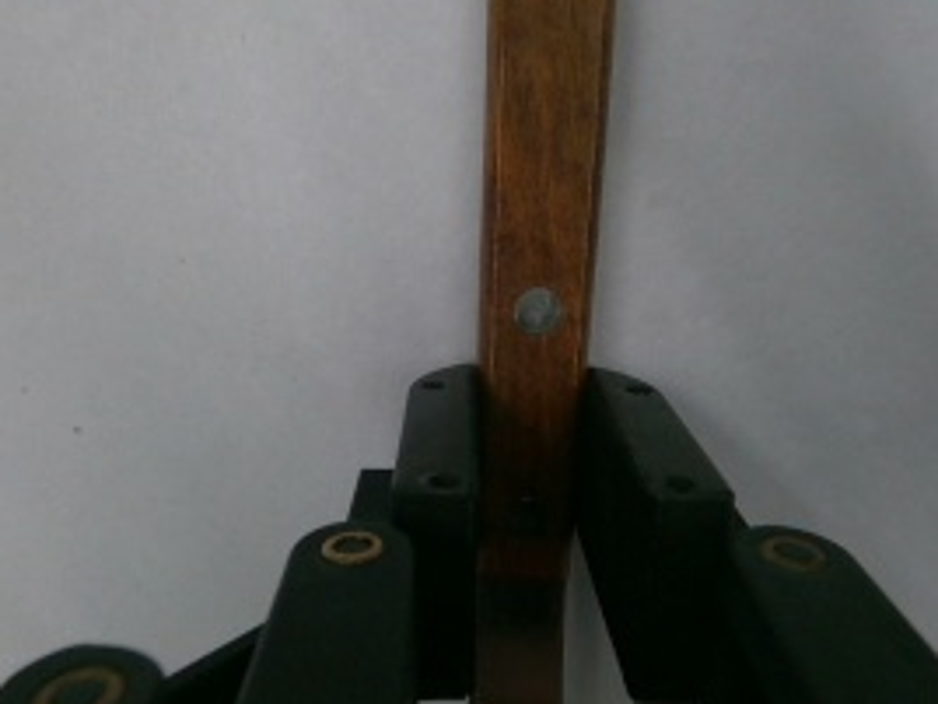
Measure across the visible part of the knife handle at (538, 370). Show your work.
Physical size ≈ 1.1 cm
Opposite edges: (480, 367), (581, 373)
Size in the image = √((581 − 480)² + (373 − 367)²) = 101 px
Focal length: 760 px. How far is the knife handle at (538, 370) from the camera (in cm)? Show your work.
Depth = focal length × physical size / size in the image = 760 × 1.1 / 101 = 8.3 cm
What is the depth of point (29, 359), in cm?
10.7
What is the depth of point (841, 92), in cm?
10.0
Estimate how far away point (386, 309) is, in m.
0.104
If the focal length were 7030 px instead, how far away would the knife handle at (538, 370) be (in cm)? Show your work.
Depth = focal length × physical size / size in the image = 7030 × 1.1 / 101 = 76.6 cm
